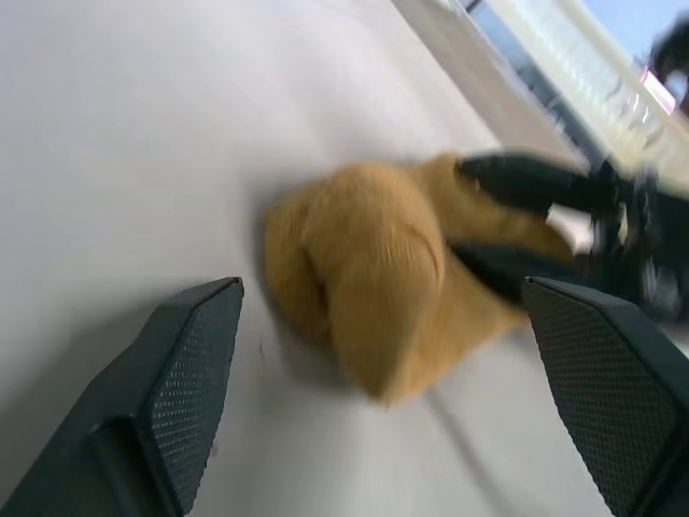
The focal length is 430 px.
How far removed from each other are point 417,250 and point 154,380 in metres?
0.059

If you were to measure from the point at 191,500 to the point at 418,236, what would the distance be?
6.8cm

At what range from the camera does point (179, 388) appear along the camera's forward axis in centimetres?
6.6

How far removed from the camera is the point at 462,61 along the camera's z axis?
45.2cm

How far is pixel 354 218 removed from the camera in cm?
10.1

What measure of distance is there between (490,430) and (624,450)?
0.253 feet

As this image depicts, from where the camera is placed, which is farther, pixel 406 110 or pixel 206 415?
pixel 406 110

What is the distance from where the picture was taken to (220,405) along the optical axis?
8.4cm

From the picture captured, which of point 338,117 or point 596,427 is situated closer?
point 596,427

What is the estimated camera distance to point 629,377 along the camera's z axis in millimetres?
65

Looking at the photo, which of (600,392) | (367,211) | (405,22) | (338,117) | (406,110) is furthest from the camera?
(405,22)

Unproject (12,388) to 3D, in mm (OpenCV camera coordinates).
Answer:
(-53, 20, 66)

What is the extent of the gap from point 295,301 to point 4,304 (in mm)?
60

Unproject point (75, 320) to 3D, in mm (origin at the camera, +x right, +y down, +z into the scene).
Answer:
(-49, 11, 76)

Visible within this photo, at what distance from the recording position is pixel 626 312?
7.3 centimetres

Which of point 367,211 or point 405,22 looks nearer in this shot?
point 367,211

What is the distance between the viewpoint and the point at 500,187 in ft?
0.662

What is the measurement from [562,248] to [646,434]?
146 mm

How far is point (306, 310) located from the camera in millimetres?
110

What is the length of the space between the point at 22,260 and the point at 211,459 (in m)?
0.051

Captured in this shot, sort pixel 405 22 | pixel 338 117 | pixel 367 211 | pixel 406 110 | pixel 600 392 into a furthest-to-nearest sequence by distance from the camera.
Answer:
pixel 405 22 > pixel 406 110 > pixel 338 117 > pixel 367 211 > pixel 600 392

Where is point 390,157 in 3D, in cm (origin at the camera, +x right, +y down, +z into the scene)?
(2.0, -4.8, 19.7)

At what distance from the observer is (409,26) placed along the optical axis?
36.6cm
